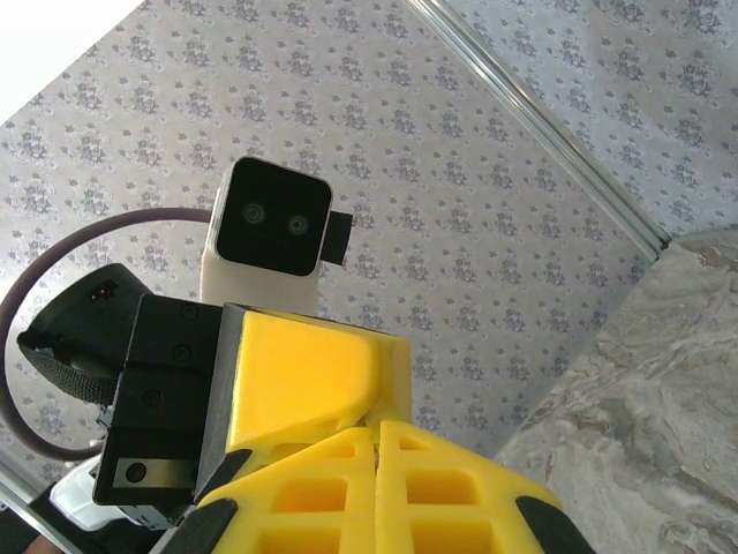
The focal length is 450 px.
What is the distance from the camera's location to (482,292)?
78.6 centimetres

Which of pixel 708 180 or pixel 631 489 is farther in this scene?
pixel 708 180

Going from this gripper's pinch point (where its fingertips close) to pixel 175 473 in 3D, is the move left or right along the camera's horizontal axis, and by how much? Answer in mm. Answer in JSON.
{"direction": "left", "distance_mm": 64}

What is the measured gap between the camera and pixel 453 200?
2.574ft

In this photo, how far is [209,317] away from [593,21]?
661 millimetres

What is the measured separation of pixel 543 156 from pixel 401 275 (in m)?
0.34

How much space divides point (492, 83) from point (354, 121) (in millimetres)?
256

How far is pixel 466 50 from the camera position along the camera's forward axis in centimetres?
77.6

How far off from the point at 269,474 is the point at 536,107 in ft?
2.76

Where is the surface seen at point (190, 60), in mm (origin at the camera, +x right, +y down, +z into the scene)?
(-295, -353, 730)

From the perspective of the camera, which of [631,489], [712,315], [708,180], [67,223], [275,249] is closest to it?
[275,249]

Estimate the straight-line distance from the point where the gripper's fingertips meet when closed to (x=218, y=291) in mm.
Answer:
90

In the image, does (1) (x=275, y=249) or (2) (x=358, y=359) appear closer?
(2) (x=358, y=359)

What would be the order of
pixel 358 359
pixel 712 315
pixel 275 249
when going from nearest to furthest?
pixel 358 359, pixel 275 249, pixel 712 315

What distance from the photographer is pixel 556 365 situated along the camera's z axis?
79.7cm

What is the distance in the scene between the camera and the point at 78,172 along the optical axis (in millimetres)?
699

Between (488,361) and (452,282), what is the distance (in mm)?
152

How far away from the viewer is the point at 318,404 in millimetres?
89

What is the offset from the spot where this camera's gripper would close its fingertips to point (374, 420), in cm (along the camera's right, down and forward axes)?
(0.0, -0.7, -0.5)

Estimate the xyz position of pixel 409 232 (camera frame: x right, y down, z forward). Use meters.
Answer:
(0.066, -0.075, 0.772)

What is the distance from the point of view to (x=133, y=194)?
0.71 m

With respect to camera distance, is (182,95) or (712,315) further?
(182,95)

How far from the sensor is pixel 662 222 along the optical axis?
0.78 metres

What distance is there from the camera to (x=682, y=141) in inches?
24.90

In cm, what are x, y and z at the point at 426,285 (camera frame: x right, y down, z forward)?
(9.3, 1.6, 77.2)

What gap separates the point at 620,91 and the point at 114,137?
2.531 ft

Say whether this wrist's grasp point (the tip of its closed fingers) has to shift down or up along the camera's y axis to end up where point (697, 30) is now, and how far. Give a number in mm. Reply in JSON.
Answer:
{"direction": "up", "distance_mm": 314}
